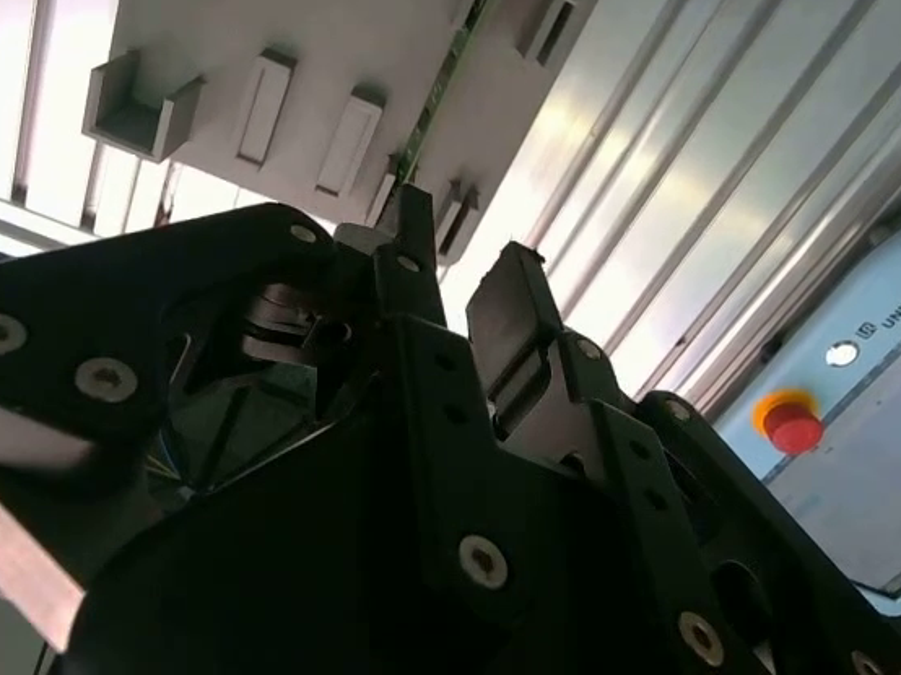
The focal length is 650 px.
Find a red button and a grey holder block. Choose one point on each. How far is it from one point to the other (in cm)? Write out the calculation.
Red button: pixel (796, 430), depth ≈ 36.3 cm
Grey holder block: pixel (122, 122), depth ≈ 31.0 cm
Gap across the image ≈ 39.2 cm
Depth gap = 36.3 − 31.0 = 5.3 cm
Distance = √(gap across the image² + depth gap²) = √(39.2² + 5.3²) = 39.6 cm
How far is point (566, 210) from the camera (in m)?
0.359
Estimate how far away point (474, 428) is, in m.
0.083
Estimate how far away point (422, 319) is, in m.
0.106
